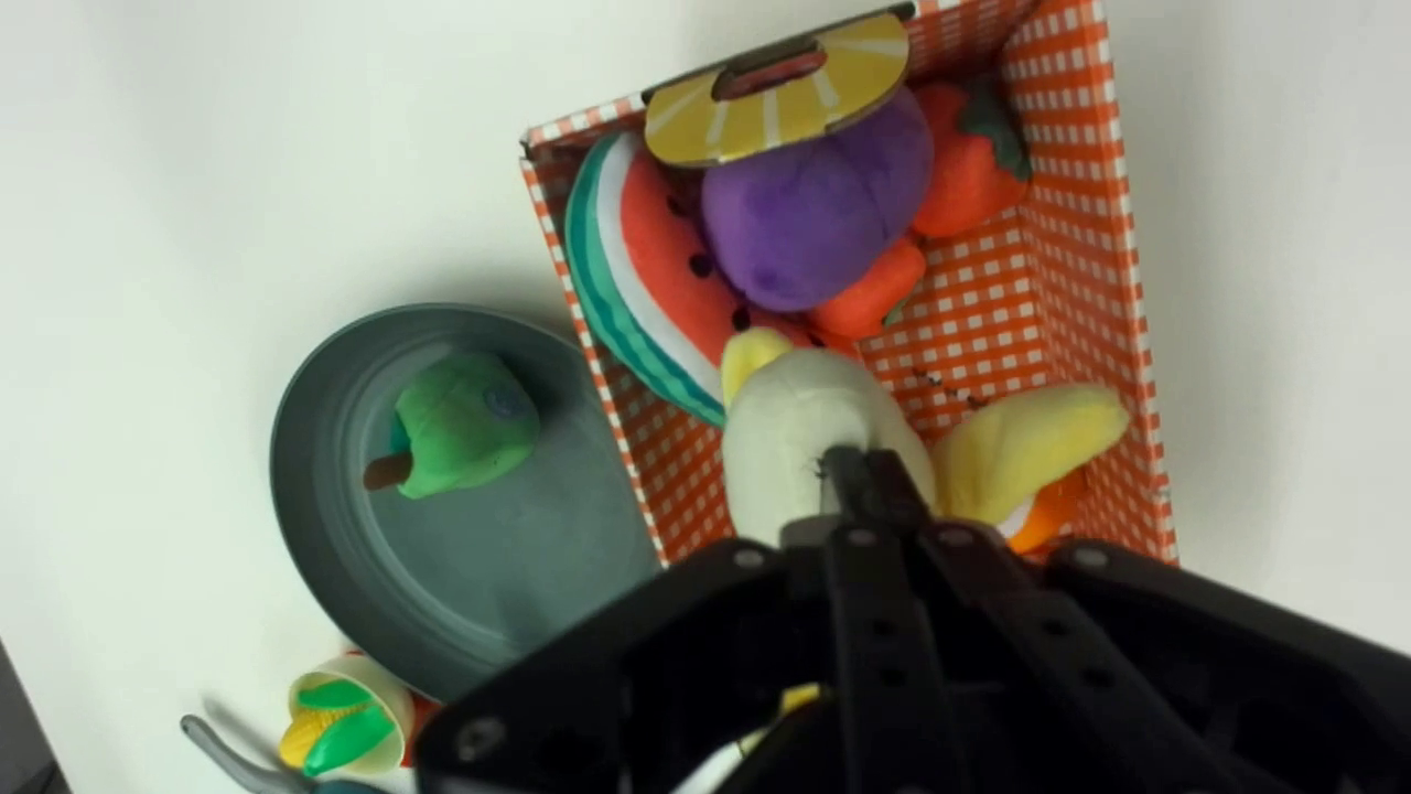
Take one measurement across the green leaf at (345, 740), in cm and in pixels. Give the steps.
Physical size: about 5.2 cm
Endpoints: (305, 760), (388, 719)
Size in the image = sqrt((388 - 305)^2 + (760 - 719)^2) = 93 px
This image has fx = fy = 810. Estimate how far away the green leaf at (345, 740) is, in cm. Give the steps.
Distance from the camera = focal length * physical size / size in the image = 810 * 5.2 / 93 = 45.3 cm
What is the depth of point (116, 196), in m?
0.435
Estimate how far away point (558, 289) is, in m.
0.396
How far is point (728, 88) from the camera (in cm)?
24.5
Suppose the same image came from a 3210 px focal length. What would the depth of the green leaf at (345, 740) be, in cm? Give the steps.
Distance from the camera = focal length * physical size / size in the image = 3210 * 5.2 / 93 = 179.5 cm
